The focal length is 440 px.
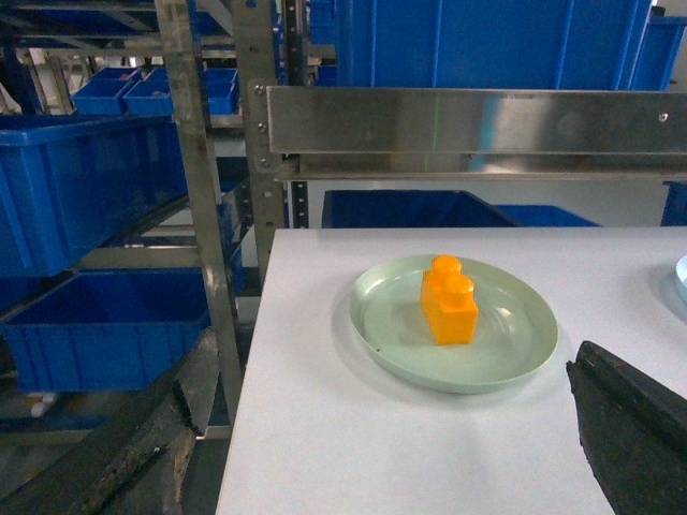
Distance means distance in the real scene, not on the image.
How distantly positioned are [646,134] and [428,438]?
1.427 feet

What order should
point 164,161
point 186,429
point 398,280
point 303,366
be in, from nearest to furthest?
point 186,429
point 303,366
point 398,280
point 164,161

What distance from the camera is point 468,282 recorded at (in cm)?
35.5

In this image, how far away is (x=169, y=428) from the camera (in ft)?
0.267

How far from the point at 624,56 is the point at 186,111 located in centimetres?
50.5

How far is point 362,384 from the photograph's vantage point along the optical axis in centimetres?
33.1

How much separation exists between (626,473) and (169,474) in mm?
89

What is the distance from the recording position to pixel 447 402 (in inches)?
12.50

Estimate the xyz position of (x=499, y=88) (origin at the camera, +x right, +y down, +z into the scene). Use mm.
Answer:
(157, -192, 465)

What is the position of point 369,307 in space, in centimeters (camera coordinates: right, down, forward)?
(1.6, 3.7, 40.5)

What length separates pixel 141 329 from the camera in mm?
879

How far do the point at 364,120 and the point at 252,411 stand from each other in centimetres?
31.4

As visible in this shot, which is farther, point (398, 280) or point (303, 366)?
point (398, 280)

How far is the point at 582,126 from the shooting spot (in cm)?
48.2

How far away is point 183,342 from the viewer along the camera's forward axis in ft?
2.928

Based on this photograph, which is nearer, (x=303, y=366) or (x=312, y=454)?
(x=312, y=454)

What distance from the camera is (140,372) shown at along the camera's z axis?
2.983 ft

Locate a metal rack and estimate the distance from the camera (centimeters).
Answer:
[204,215], 62.8 centimeters
